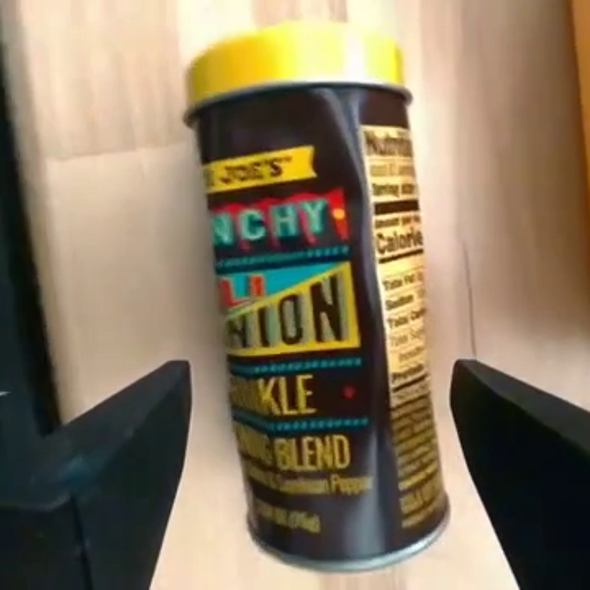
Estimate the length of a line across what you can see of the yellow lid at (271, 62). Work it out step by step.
Actual span ≈ 4.2 cm
Opposite edges: (189, 71), (399, 48)
Span in the image = √((399 − 189)² + (71 − 48)²) = 211 px
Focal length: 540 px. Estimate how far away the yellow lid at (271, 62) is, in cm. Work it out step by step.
Depth = focal length × actual span / span in the image = 540 × 4.2 / 211 = 10.7 cm
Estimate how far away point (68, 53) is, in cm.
14.8
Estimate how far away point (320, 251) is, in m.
0.102
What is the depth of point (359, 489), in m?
0.106
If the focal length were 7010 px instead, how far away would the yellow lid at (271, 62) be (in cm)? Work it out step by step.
Depth = focal length × actual span / span in the image = 7010 × 4.2 / 211 = 139.5 cm
